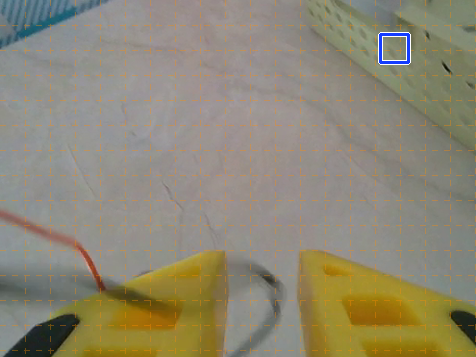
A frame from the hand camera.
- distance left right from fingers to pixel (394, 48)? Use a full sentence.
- The horizontal offset in the image from the tool tip to pixel (394, 48) is 3.3 in right.
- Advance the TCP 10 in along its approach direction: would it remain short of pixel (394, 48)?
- No.
